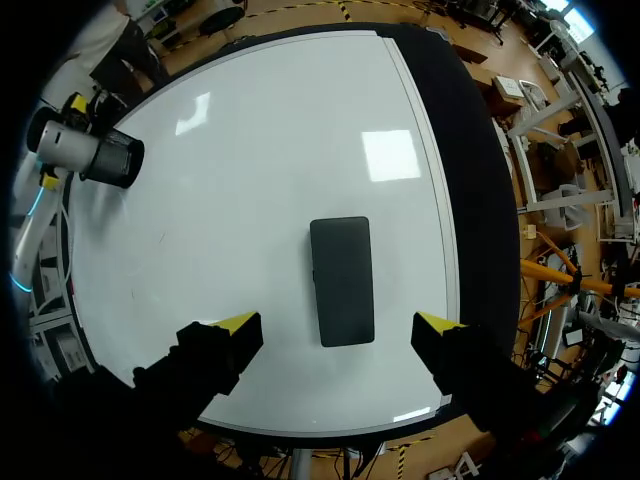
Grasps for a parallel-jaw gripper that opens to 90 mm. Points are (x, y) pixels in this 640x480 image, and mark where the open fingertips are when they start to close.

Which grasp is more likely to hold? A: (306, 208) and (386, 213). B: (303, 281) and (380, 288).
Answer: B

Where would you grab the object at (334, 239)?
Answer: [[305, 281], [379, 275]]

